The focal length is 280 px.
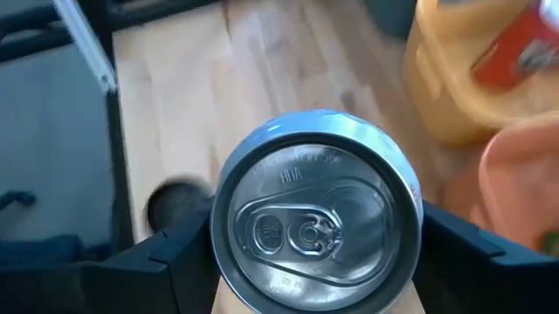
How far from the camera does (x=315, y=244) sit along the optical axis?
0.257 ft

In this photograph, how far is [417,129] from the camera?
1.262 ft

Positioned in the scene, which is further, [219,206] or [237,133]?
[237,133]

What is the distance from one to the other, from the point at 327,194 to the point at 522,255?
0.147 ft

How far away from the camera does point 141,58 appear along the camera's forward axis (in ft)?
1.475

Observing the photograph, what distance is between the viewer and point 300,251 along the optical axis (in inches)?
3.10

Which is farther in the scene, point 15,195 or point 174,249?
point 15,195

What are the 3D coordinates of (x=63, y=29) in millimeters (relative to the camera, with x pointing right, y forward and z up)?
(-369, 466, 213)

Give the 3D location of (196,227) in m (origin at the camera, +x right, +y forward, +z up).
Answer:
(-0.024, 0.076, -0.019)

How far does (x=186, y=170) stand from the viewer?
0.390 meters

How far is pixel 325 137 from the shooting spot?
0.246 ft

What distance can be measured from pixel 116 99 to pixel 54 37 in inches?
6.67

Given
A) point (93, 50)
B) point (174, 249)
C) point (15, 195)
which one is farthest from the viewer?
point (15, 195)

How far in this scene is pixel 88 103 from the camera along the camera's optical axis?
463 millimetres

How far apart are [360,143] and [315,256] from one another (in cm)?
3.4

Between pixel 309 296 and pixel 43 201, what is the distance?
57.80 inches

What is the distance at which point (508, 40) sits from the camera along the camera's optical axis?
0.323 metres

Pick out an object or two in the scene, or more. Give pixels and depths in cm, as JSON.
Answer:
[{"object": "blue-and-silver soda can", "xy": [316, 228], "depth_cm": 7.8}]
